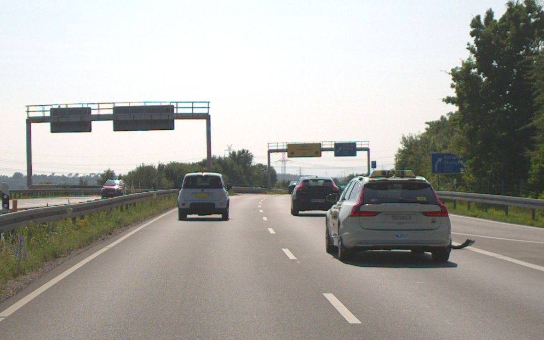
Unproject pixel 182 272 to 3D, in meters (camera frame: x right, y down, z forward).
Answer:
(-1.31, 1.49, 22.96)

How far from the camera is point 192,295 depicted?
18.9 m

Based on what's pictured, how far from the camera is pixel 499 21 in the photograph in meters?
71.7

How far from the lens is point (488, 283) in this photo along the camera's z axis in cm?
2150

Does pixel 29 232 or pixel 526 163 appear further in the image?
pixel 526 163

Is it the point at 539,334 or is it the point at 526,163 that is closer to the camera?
the point at 539,334

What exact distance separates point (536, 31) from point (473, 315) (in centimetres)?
5402

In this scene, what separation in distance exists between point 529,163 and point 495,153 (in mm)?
2103

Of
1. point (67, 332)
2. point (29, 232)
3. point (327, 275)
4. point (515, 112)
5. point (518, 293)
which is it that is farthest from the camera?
point (515, 112)

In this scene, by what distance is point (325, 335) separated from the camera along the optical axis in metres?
14.5

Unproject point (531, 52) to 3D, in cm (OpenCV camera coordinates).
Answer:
(1118, -505, 6858)

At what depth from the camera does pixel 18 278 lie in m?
21.3

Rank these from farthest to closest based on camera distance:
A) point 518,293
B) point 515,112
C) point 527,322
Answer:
point 515,112 > point 518,293 > point 527,322

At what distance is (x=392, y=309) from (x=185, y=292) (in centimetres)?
308

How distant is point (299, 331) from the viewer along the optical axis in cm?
1488

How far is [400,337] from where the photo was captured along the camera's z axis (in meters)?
14.4

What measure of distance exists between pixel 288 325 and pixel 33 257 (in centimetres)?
872

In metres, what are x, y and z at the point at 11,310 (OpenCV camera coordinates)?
(-2.75, 1.48, 16.55)

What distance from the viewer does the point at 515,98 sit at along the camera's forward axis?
231ft

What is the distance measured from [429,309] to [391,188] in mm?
8124

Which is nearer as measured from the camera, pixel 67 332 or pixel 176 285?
pixel 67 332

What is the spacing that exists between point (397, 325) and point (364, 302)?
270cm

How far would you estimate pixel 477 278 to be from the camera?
22.6 meters
